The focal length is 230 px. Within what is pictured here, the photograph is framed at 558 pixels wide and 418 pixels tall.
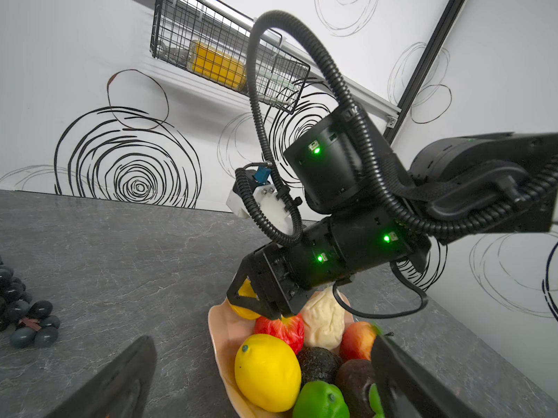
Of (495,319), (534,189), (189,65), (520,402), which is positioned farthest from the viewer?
(495,319)

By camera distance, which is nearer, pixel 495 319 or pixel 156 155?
pixel 156 155

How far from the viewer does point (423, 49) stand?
805 millimetres

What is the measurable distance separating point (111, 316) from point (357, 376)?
305 mm

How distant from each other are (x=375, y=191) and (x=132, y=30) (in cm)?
55.1

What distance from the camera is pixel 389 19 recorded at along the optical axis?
2.285ft

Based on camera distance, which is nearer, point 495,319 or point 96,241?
point 96,241

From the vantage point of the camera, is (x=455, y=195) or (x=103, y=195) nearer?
(x=455, y=195)

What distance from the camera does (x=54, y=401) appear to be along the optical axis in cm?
20.3

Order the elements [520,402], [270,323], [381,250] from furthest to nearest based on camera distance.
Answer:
[520,402] → [270,323] → [381,250]

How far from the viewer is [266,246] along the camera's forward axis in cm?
22.6

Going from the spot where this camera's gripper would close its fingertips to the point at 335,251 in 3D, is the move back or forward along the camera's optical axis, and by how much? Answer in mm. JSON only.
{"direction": "forward", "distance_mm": 113}

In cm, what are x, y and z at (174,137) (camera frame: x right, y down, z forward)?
(-26.3, -16.7, 57.0)

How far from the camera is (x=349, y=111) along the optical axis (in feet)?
0.54

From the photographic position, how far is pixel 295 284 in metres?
0.23

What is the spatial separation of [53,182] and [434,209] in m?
0.68

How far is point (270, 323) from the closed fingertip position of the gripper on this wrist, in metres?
0.22

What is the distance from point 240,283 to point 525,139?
0.25 meters

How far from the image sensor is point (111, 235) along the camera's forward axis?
0.41 meters

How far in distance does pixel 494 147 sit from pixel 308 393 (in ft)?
0.79

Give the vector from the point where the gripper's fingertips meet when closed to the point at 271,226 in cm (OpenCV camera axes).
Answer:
(0.0, -3.8, 10.4)

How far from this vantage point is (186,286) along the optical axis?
380 mm

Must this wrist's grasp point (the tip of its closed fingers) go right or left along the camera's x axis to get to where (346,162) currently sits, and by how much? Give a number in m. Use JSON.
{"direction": "right", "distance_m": 0.056}

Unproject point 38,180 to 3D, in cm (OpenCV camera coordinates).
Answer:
(-51.3, -5.7, 46.5)

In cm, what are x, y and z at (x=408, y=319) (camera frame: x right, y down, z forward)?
(28.9, 23.3, 53.9)

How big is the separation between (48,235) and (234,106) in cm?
46.5

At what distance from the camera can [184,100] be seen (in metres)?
0.55
